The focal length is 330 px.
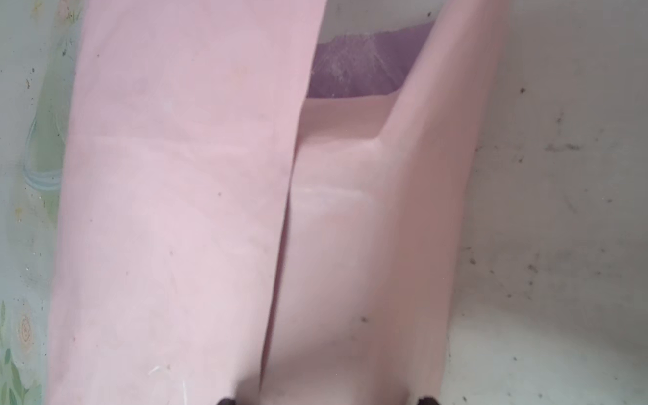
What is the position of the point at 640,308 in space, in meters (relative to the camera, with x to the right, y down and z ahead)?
(0.101, 0.032, 0.101)

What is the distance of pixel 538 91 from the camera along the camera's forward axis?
120 millimetres

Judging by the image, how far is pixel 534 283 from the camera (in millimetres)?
116

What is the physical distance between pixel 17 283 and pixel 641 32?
577 millimetres

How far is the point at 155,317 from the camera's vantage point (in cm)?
10.6

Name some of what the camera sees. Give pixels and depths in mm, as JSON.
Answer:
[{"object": "paper-covered bulk", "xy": [181, 222], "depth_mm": 100}]

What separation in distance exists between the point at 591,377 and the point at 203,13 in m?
0.165

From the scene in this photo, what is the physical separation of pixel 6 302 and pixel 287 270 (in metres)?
0.538

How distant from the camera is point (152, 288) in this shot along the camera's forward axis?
0.107 meters

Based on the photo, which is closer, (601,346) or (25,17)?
(601,346)

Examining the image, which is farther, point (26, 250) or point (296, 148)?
point (26, 250)

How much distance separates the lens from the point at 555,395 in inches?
4.35

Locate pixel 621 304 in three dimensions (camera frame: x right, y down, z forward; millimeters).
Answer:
(97, 31, 103)

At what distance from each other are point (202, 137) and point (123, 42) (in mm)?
58

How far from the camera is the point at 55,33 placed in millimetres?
354

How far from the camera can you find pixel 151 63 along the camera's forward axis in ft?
0.365

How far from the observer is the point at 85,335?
0.123m

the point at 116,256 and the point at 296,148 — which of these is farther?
the point at 116,256
